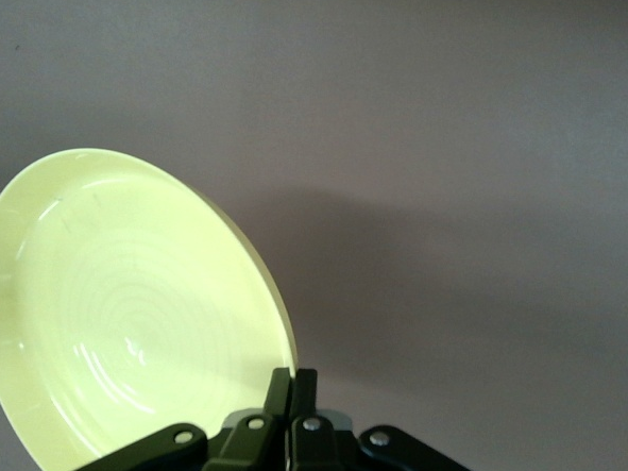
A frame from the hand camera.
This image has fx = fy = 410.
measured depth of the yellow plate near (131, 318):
21 centimeters
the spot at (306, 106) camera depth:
38 centimeters
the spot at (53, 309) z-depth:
22 centimeters
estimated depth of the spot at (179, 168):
40 centimeters
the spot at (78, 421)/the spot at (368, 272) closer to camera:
the spot at (78, 421)
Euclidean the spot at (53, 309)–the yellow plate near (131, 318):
5 centimeters
